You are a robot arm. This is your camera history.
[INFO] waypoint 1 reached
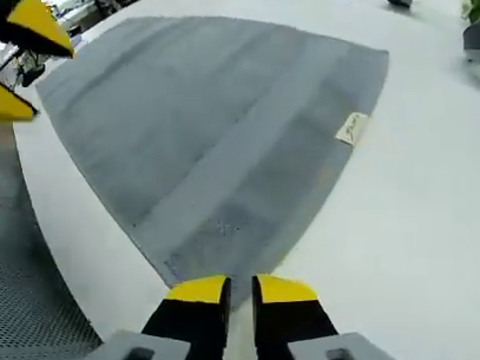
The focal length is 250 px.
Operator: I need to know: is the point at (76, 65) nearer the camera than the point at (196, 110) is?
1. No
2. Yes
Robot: 1
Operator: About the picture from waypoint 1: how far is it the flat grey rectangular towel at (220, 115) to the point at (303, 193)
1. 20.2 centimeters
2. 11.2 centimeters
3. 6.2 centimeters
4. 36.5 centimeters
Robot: 2
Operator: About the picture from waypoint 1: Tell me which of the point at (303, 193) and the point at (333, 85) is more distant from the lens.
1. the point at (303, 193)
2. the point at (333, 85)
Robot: 2
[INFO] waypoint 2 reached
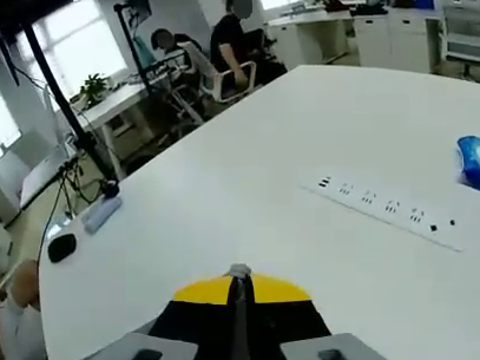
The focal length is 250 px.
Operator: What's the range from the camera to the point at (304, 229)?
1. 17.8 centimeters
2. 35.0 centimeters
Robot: 2
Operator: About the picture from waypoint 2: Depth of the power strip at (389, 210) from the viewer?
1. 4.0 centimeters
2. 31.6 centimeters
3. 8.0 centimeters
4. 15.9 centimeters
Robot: 2
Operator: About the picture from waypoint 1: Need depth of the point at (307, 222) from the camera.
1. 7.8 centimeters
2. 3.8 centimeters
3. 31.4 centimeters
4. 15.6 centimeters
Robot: 4
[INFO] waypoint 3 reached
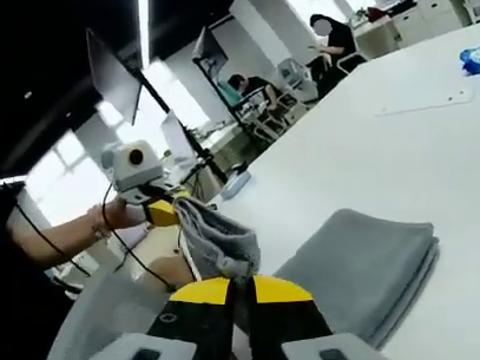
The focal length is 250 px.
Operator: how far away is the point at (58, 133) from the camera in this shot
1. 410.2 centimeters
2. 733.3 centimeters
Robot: 1
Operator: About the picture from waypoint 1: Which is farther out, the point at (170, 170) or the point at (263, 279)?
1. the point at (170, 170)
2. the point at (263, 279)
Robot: 1
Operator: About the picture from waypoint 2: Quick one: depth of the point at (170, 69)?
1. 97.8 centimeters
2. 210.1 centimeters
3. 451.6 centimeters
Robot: 2
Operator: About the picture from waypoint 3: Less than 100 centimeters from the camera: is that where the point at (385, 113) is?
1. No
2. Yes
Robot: 2
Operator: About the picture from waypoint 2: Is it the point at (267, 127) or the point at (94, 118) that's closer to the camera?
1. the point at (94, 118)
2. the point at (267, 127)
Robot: 2
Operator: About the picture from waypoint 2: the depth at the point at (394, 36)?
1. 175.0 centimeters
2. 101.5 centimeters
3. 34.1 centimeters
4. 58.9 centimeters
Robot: 1
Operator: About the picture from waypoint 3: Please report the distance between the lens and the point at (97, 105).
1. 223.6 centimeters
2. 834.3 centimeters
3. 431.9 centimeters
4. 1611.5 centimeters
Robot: 3
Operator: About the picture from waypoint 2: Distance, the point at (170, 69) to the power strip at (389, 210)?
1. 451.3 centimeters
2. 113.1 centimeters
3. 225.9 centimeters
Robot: 3
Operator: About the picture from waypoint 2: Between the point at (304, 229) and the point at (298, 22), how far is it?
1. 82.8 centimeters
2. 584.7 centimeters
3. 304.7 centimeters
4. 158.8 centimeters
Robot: 3
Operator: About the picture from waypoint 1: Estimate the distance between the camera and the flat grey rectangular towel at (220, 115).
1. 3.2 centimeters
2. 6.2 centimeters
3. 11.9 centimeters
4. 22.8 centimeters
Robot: 4
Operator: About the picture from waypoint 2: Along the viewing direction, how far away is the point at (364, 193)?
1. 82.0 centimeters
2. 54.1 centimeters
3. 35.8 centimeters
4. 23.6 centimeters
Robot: 3
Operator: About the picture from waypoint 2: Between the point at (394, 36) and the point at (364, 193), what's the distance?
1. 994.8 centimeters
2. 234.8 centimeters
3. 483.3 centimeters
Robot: 2
